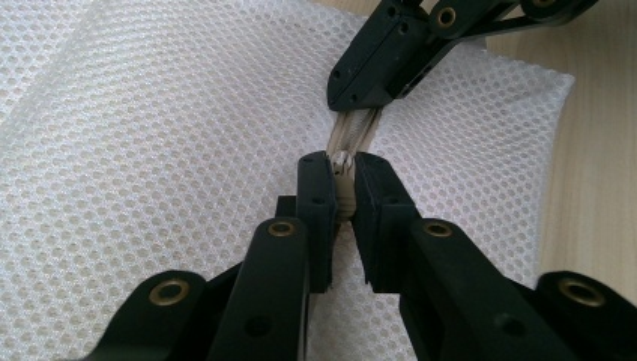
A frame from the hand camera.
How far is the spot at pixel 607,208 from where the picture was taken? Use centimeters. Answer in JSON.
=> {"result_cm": 13.3}
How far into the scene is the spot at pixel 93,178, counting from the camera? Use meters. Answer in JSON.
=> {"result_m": 0.111}
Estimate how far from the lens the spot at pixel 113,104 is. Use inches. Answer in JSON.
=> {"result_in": 4.7}
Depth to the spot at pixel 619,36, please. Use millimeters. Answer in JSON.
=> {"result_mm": 167}
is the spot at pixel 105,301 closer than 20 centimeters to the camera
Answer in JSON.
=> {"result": true}
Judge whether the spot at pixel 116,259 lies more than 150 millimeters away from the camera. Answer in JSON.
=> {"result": false}
